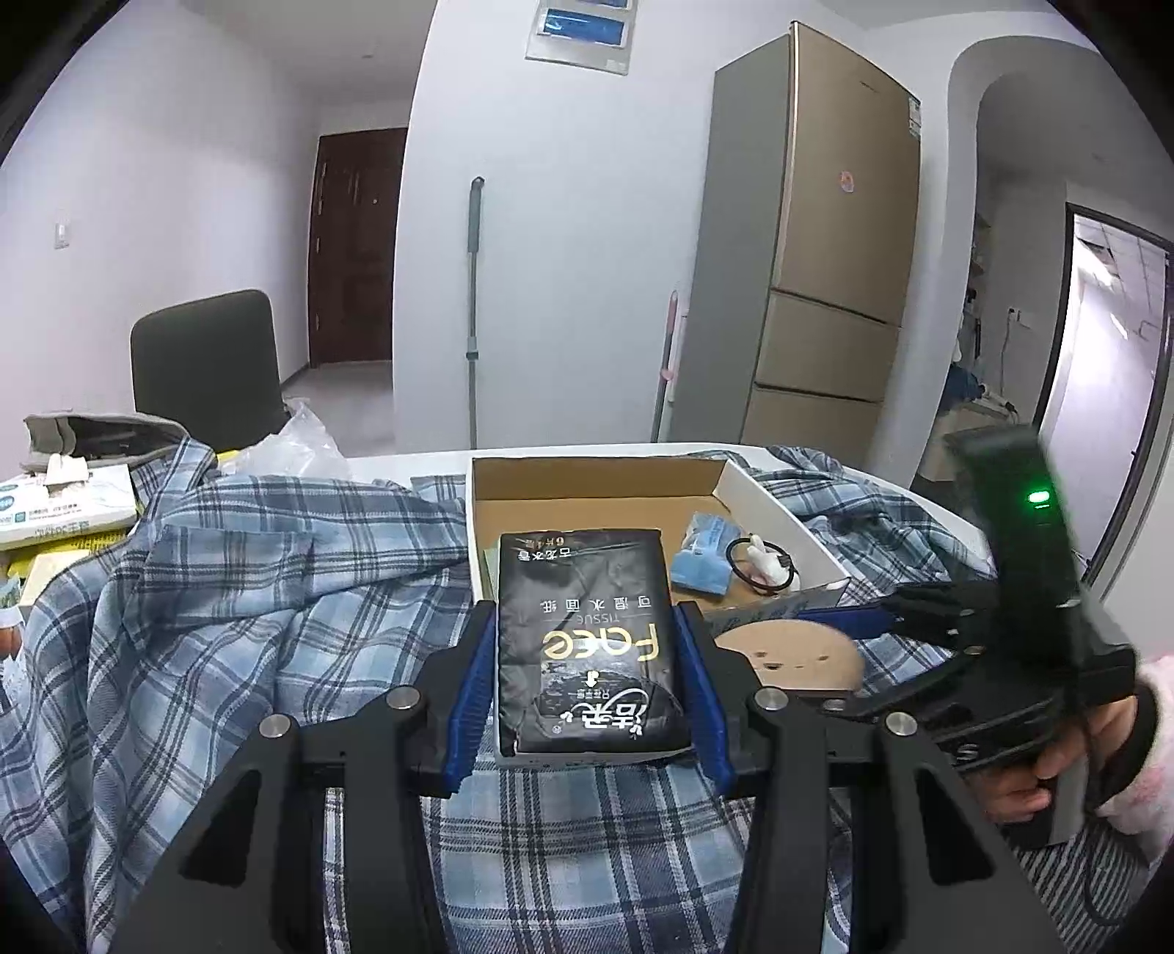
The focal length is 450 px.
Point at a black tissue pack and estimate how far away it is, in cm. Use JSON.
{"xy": [585, 607], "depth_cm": 11.4}
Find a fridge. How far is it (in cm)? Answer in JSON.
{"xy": [813, 173], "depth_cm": 78.5}
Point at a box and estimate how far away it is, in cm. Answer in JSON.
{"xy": [515, 494], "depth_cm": 37.0}
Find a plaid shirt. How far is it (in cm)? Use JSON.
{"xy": [250, 597], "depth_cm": 20.6}
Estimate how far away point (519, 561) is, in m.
0.123
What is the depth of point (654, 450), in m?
0.530
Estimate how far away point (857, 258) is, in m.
0.916
